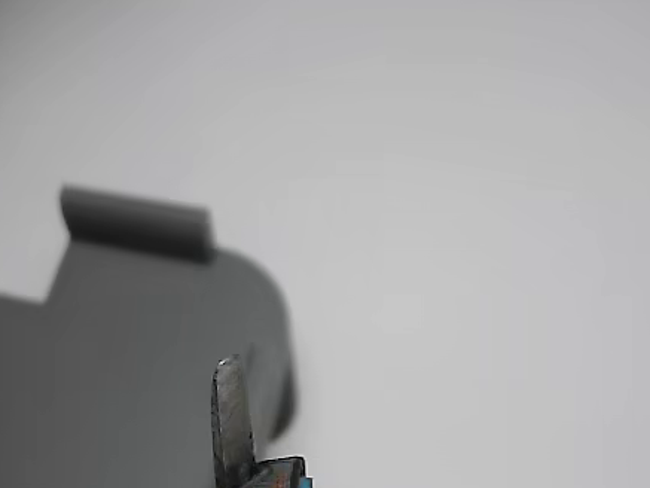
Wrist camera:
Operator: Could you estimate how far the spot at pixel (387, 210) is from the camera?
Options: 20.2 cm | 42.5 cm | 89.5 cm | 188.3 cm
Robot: 42.5 cm
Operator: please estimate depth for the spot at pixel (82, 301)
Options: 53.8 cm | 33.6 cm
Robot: 33.6 cm
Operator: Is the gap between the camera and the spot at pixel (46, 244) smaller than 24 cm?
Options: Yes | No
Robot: No
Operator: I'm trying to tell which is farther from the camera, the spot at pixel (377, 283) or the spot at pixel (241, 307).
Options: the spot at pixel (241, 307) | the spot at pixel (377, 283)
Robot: the spot at pixel (377, 283)
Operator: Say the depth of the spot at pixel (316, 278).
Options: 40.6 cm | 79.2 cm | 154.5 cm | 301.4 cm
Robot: 40.6 cm
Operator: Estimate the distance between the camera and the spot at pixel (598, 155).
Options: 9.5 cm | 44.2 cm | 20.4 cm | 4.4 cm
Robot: 44.2 cm
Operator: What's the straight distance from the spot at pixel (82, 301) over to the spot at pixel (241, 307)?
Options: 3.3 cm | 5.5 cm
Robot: 5.5 cm
